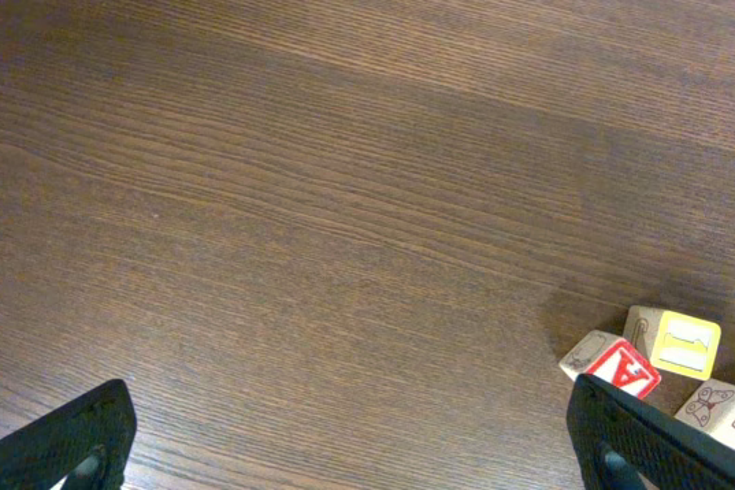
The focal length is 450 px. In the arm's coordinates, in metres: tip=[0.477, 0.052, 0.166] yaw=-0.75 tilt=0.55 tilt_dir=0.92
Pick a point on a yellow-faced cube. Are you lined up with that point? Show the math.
Yellow-faced cube: at (674, 338)
Spot straight below the gripper: (368, 329)
Error right in the image ≈ 0.158 m
Error up in the image ≈ 0.000 m
Image right, in the arm's axes = (cos(yaw), sin(yaw)) = (cos(-0.75), sin(-0.75)) = (0.732, -0.682)
Image up, in the arm's axes = (-sin(yaw), cos(yaw)) = (0.682, 0.732)
Move = error right * image right + error up * image up = 0.158 * (0.732, -0.682) + 0.000 * (0.682, 0.732) = (0.116, -0.108) m
New position = tip + move = (0.477, 0.052) + (0.116, -0.108) = (0.593, -0.056) m
Distance to move = sqrt(0.116^2 + (-0.108)^2) = 0.158 m
Lined up (within 0.02 m)? 0.158 >= 0.02, so no
